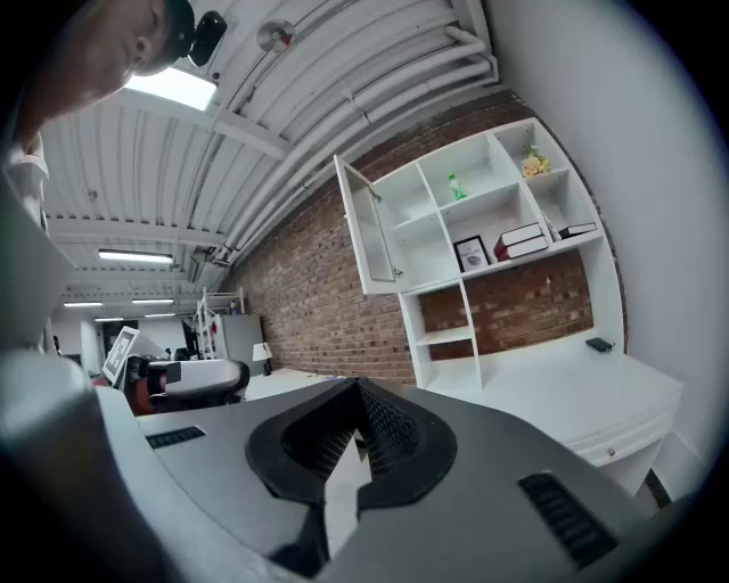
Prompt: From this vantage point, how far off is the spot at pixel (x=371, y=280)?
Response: 623 millimetres

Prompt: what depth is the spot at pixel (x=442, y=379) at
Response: 801 millimetres

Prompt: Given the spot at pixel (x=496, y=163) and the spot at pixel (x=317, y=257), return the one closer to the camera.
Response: The spot at pixel (x=496, y=163)

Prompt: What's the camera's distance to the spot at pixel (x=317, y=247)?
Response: 1578 millimetres

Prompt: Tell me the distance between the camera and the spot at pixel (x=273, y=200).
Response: 1568 millimetres

